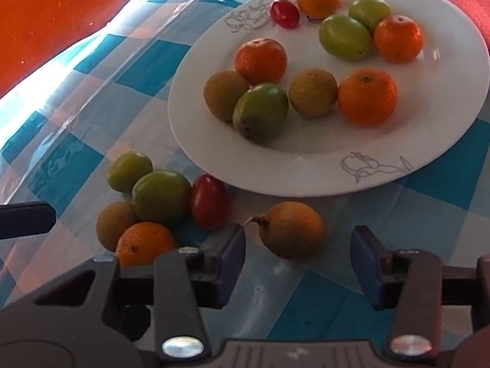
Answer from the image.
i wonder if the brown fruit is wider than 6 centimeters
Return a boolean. false
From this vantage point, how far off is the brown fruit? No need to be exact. 16 centimeters
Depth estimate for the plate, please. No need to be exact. 18 centimeters
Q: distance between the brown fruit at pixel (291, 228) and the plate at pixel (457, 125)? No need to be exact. 10 centimeters
